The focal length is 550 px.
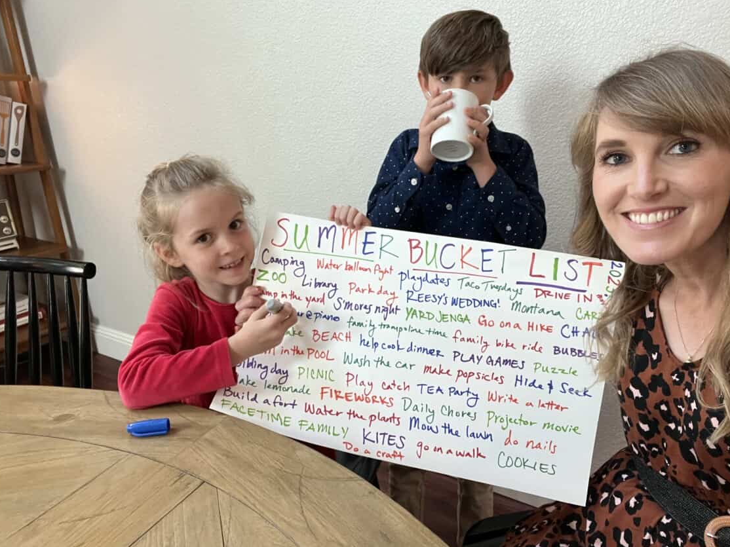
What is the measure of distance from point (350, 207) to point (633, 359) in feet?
1.83

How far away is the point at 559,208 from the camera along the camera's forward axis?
1.41m

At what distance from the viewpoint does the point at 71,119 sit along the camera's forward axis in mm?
2368

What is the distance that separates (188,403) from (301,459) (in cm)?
33

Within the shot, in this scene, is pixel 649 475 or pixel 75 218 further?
pixel 75 218

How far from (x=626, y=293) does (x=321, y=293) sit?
532 mm

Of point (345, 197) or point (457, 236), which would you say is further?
point (345, 197)

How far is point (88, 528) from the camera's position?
0.70m

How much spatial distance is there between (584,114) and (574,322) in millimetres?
343

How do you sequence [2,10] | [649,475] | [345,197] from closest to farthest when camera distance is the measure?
[649,475], [345,197], [2,10]

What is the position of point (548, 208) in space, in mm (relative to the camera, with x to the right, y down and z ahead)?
(475, -168, 1432)

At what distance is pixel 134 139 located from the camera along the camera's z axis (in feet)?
7.16

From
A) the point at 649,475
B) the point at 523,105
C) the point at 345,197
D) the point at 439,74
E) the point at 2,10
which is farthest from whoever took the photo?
the point at 2,10

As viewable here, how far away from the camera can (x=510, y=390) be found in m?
0.96

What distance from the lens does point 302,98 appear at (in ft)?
5.62

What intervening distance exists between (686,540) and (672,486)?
8 cm

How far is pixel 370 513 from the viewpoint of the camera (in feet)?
2.37

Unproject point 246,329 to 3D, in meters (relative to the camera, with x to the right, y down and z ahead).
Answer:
(-0.21, 0.10, 1.00)

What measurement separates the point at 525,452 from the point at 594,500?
14 centimetres

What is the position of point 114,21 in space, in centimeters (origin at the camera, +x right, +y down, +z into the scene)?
(-91, -91, 204)

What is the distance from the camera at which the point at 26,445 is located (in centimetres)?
86

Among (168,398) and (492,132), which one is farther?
(492,132)

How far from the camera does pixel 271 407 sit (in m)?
1.03
